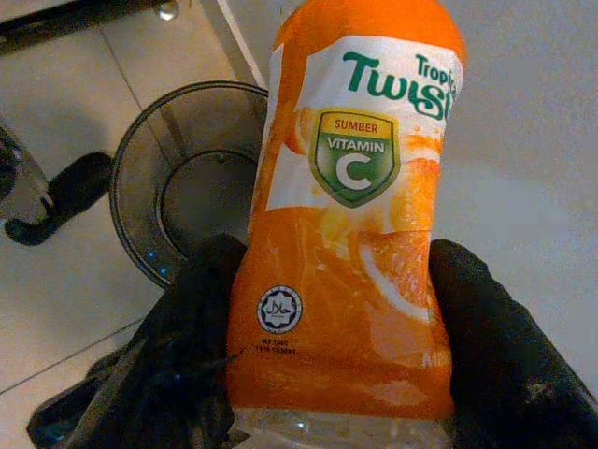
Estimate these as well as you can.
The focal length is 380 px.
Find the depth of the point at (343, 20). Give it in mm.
88 mm.

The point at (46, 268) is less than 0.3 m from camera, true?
No.

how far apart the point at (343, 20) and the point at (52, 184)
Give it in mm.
610 mm.

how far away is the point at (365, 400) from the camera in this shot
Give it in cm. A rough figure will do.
6 cm.

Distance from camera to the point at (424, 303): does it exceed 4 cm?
Yes.

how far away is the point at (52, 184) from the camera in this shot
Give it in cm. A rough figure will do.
57 cm.

